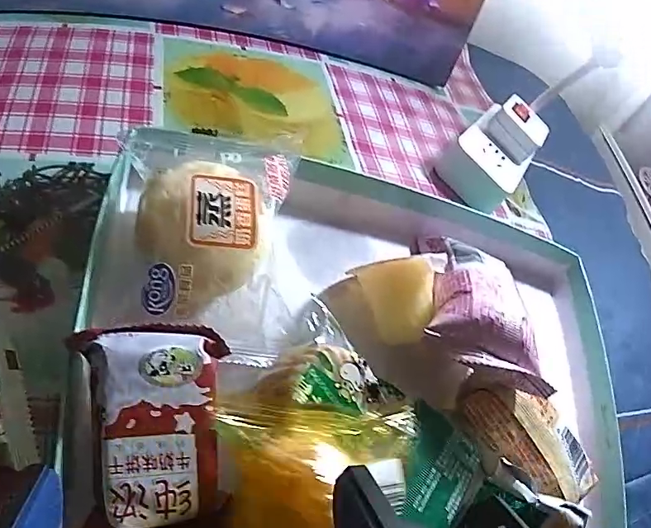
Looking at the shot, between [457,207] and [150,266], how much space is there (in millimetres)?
181

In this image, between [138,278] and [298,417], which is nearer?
[298,417]

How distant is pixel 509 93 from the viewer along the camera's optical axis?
0.484m

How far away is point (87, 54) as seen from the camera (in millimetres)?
276

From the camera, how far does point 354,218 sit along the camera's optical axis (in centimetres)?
28.2

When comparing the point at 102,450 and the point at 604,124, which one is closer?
the point at 102,450

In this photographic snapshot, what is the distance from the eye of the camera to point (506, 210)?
363mm

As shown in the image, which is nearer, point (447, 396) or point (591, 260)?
point (447, 396)

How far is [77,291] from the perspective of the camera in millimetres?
197

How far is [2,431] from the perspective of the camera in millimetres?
138

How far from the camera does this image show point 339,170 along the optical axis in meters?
0.258

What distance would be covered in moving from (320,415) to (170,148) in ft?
0.429

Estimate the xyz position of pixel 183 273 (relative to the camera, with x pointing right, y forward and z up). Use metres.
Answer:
(-0.051, 0.178, -0.003)

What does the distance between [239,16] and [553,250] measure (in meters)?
0.266

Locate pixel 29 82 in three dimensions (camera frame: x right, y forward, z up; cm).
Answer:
(-16.3, 24.7, 11.4)

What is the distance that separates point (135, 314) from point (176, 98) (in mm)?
164

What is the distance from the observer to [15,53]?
0.256 metres

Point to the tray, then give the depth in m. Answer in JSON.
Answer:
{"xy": [594, 355], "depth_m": 0.296}

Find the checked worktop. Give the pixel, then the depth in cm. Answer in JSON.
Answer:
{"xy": [38, 82], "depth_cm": 24.9}
